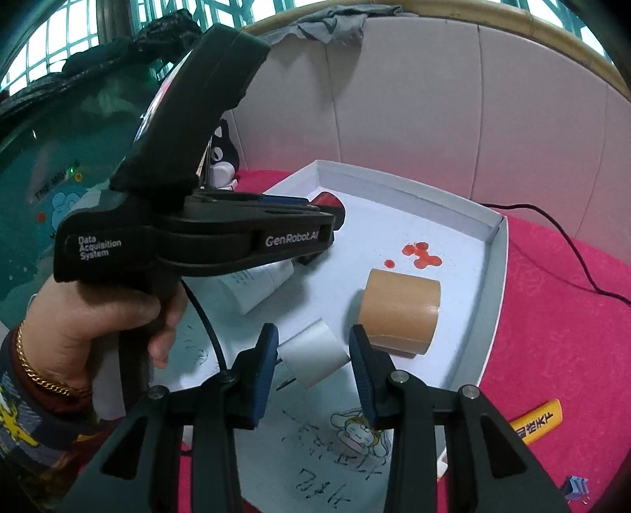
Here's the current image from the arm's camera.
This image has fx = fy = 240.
In this picture, how far from the camera is the spot at (296, 470) in millimeters?
112mm
What's the camera's distance to the spot at (146, 422) in millimeters?
53mm
depth of the spot at (449, 287) relative to the spot at (309, 445), how much more
Report lengths in millimeters.
67mm
How far does the camera sit from the spot at (310, 421) in millimeters?
136mm
quick q: the spot at (265, 295) under 500mm from the cam?
yes
is the spot at (111, 299) closer than 26mm to the camera
no
